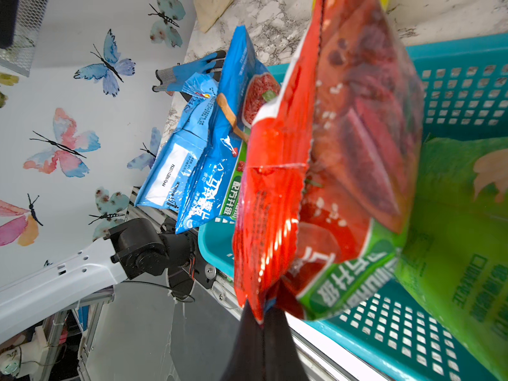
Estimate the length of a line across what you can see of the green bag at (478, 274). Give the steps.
True size: about 14.4 cm
Edge pixels: (478, 140), (478, 359)
Apparent size = 359 - 140 = 219 px
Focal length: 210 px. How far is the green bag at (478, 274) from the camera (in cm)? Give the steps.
Depth = focal length * true size / apparent size = 210 * 14.4 / 219 = 13.8 cm
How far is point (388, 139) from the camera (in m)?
0.076
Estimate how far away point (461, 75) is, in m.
0.189
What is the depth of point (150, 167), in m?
0.670
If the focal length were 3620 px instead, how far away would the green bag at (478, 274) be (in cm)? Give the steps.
Depth = focal length * true size / apparent size = 3620 * 14.4 / 219 = 238.0 cm
